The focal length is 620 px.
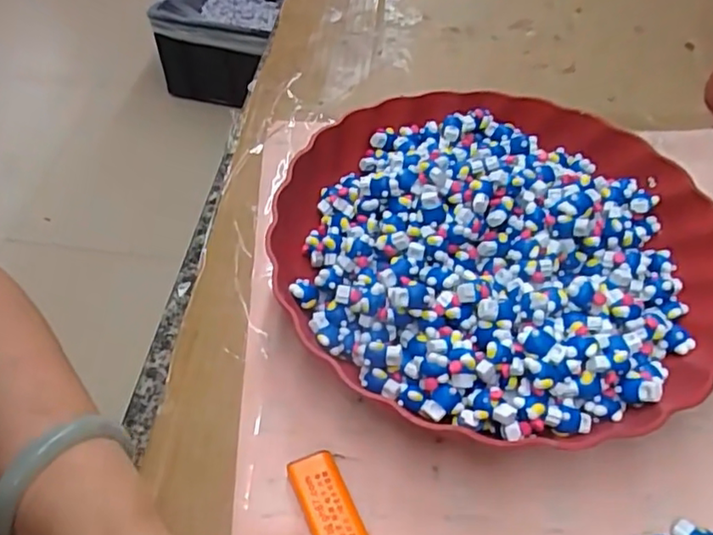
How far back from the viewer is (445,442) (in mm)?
312

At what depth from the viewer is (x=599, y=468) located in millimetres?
312

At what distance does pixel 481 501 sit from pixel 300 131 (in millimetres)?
300

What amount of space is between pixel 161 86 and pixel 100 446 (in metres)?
2.000

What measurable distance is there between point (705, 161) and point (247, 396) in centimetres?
37.9

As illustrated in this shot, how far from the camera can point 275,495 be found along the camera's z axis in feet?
0.950

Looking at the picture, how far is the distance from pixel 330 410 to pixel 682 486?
0.174 m

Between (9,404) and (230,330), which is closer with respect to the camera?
(9,404)

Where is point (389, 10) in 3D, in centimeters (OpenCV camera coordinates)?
(3.0, -24.8, 61.2)

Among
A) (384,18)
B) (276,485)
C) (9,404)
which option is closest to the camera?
(9,404)

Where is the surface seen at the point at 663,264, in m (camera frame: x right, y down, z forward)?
(0.175, -0.001, 0.372)

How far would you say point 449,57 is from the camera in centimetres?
56.8

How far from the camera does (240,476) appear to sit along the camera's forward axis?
0.976ft

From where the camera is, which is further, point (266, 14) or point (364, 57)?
point (266, 14)

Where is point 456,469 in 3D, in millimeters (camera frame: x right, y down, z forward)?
(48, 99, 305)

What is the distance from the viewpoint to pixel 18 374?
0.858 feet

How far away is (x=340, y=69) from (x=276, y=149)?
119 millimetres

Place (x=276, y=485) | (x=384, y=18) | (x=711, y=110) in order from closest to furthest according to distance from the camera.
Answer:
(x=276, y=485) → (x=711, y=110) → (x=384, y=18)

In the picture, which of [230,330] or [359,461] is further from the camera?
[230,330]

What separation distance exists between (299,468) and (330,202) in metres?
0.171

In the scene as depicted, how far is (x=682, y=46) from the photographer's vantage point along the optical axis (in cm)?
57.6

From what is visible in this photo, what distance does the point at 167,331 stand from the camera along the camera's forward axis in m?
0.357

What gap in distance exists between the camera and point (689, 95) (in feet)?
1.715
